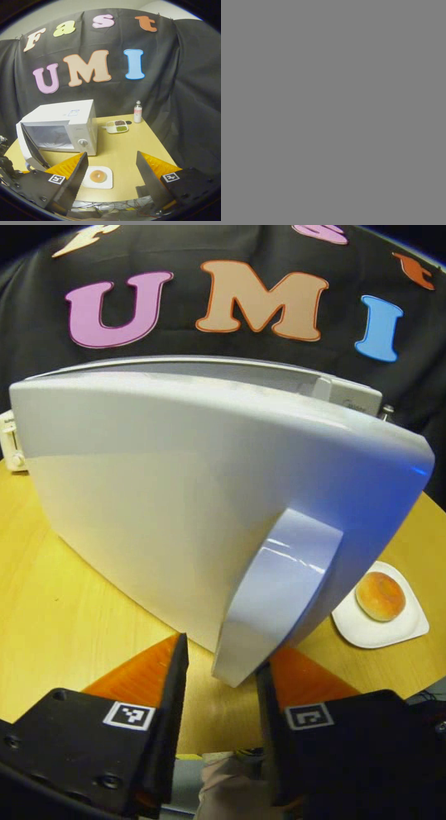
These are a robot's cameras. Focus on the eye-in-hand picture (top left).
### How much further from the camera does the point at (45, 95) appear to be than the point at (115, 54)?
10.3 cm

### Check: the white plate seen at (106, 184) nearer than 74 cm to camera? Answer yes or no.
Yes

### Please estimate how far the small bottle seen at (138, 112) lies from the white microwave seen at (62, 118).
53.7 cm

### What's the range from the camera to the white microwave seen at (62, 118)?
42.6 cm

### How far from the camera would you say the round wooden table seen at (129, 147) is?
53.5 cm

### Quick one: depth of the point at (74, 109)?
51.4 cm

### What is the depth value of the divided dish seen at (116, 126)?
74.0 cm

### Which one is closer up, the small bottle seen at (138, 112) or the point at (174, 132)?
The small bottle seen at (138, 112)

